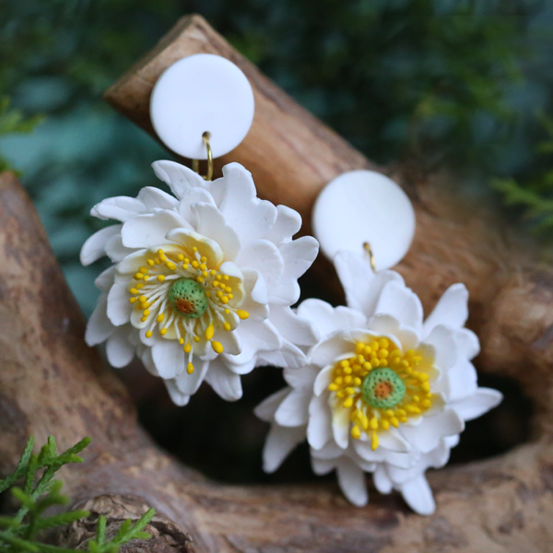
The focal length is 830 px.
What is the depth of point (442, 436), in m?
0.12
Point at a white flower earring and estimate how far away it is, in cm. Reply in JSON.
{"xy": [200, 251], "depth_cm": 11.2}
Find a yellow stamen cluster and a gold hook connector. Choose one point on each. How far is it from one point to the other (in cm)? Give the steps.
Yellow stamen cluster: at (166, 313), depth ≈ 11.6 cm
Gold hook connector: at (209, 158), depth ≈ 12.5 cm
Gap across the image ≈ 2.4 cm
Depth gap = 12.5 - 11.6 = 0.9 cm
Total distance = √(gap across the image² + depth gap²) = √(2.4² + 0.9²) = 2.6 cm
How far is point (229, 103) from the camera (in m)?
0.13
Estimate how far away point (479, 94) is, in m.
0.16
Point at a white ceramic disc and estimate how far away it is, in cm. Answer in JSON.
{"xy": [202, 106], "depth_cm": 12.6}
